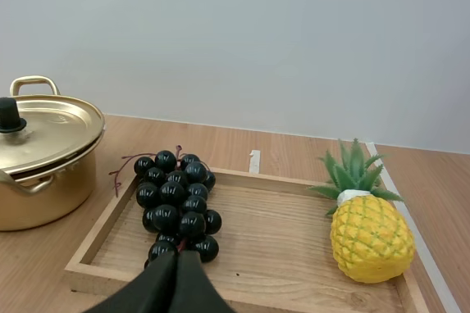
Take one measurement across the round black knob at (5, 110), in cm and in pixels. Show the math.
Physical size ≈ 3.2 cm
Edge pixels: (2, 97), (11, 132)
Apparent size = √((11 - 2)² + (132 - 97)²) = 36 px
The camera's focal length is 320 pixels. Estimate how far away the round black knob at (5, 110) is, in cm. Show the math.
Depth = focal length · physical size / apparent size = 320 · 3.2 / 36 = 28.4 cm
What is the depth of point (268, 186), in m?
0.34
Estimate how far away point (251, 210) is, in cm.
31.9
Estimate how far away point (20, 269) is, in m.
0.26
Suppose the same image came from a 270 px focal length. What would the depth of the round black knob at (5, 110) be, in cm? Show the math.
Depth = focal length · physical size / apparent size = 270 · 3.2 / 36 = 24.0 cm
